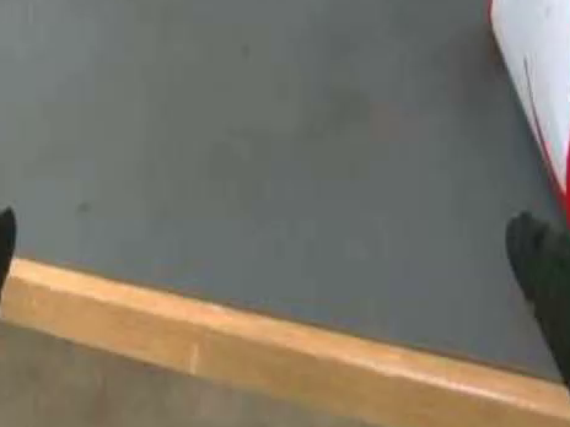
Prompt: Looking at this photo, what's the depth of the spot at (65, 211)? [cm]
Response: 28.2

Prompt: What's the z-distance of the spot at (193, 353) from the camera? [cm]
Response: 25.1

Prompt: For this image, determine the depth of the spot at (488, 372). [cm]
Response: 23.8

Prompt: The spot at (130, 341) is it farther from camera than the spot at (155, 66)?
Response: no

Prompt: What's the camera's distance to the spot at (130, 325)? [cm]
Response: 25.1

